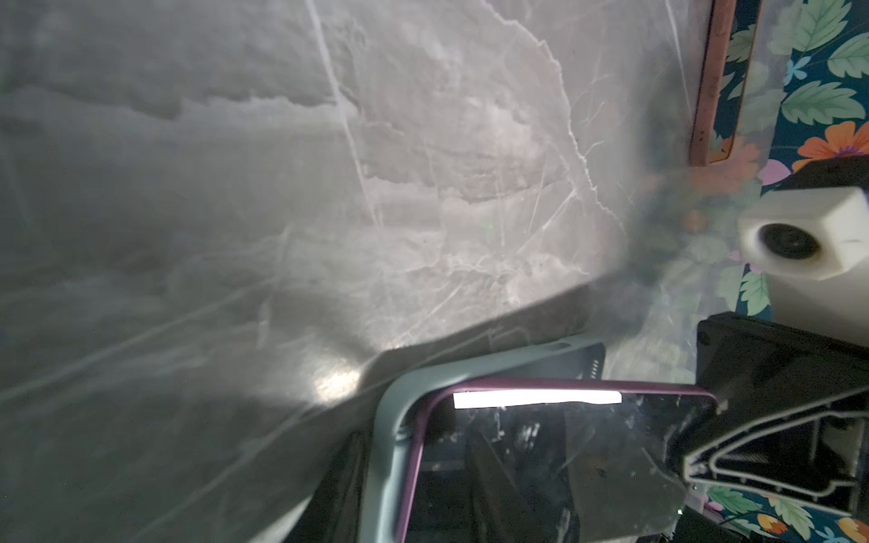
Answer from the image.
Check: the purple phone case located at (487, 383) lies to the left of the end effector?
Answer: No
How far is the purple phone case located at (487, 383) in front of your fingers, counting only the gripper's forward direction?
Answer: Estimated 0.012 m.
